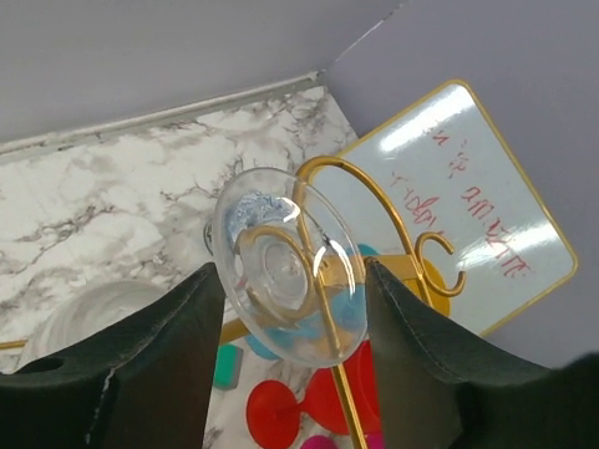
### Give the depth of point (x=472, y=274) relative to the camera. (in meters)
0.725 m

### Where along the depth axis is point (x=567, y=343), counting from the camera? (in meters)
0.902 m

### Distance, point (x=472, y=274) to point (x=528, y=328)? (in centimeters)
30.3 cm

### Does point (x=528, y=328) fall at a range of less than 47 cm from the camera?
nope

